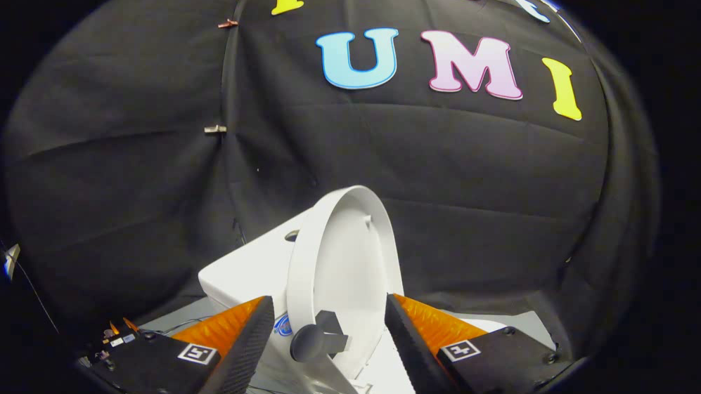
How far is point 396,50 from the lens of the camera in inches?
27.17

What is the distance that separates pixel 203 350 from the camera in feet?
0.196

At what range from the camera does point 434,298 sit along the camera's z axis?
3.048 ft

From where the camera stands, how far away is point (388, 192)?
0.844m

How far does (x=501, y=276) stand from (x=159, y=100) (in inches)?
67.37

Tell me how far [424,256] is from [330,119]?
0.719 meters

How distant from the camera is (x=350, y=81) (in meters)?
0.769

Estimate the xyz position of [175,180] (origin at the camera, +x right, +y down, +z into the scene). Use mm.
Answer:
(-760, -93, 795)

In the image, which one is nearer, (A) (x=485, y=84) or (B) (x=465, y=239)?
(A) (x=485, y=84)

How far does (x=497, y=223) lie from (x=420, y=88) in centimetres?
63.0

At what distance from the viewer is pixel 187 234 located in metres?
0.878

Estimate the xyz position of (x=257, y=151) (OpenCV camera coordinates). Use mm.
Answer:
(-414, -240, 960)

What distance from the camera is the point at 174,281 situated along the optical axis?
82.5 cm

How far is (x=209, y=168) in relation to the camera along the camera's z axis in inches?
36.83

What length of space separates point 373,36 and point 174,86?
88.3cm

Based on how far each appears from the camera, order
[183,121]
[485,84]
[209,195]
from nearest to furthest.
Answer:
[485,84], [183,121], [209,195]

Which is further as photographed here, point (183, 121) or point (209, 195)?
point (209, 195)
